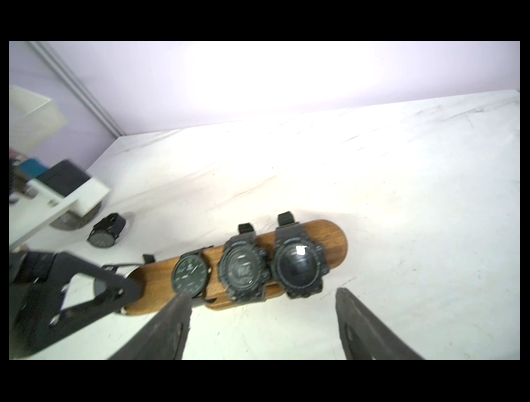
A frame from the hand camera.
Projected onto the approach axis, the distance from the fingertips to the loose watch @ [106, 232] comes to 22 cm.
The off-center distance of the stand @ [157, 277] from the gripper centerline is 12 cm to the left.
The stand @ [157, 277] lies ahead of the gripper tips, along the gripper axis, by 8 cm.
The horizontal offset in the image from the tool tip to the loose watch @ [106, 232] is 30 cm to the left.
